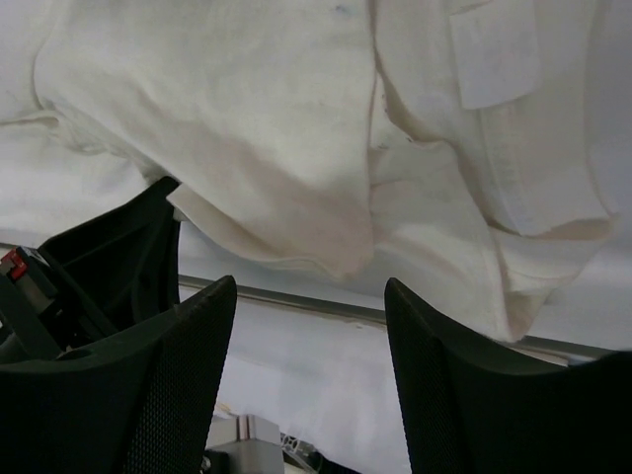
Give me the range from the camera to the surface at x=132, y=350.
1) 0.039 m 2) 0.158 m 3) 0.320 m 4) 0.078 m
4
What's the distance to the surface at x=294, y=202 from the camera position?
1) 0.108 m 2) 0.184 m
2
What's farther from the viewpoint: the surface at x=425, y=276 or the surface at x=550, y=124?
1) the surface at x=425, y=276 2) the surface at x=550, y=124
1
